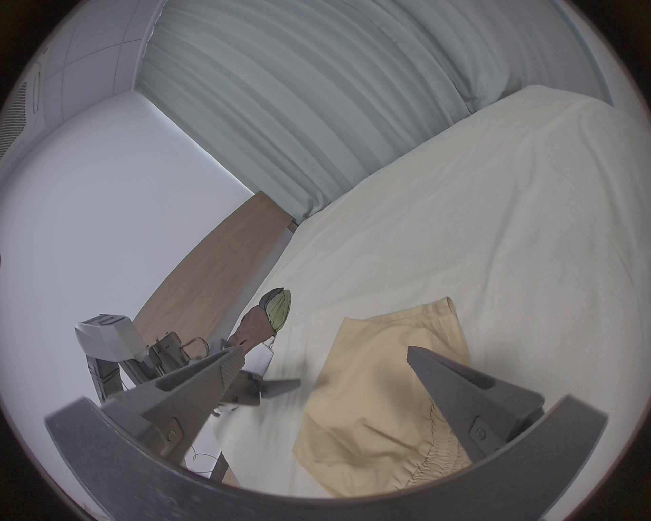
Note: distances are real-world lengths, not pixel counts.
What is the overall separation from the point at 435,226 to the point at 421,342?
26.5 cm

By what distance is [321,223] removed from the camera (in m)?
1.06

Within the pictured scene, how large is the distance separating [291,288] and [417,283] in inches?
20.13

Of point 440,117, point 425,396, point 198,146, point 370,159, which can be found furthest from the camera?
point 198,146

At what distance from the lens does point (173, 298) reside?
2.556 ft

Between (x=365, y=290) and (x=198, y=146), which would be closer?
(x=365, y=290)

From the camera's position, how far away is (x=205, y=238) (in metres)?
1.02

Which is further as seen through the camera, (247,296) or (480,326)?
(247,296)

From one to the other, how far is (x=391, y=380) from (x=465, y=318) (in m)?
0.12

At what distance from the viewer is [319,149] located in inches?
41.27

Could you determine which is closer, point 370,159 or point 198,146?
point 370,159

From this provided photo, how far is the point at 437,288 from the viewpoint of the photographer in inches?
9.78

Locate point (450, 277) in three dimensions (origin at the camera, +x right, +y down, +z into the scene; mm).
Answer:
(199, 26, 241)

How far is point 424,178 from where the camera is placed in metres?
0.52

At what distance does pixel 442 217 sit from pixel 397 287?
0.638 ft

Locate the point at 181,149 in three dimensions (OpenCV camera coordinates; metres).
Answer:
(-1.221, -0.948, 1.073)

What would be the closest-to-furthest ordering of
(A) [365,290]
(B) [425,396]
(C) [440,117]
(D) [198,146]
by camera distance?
(B) [425,396], (A) [365,290], (C) [440,117], (D) [198,146]

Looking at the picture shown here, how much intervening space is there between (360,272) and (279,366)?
0.32 metres

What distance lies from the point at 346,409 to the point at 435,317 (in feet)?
0.58

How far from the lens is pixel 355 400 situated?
0.647 feet

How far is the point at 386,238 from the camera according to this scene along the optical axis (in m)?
0.46

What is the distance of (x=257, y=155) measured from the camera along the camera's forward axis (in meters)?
1.16

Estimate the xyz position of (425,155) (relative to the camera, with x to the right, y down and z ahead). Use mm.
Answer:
(454, -475, 656)
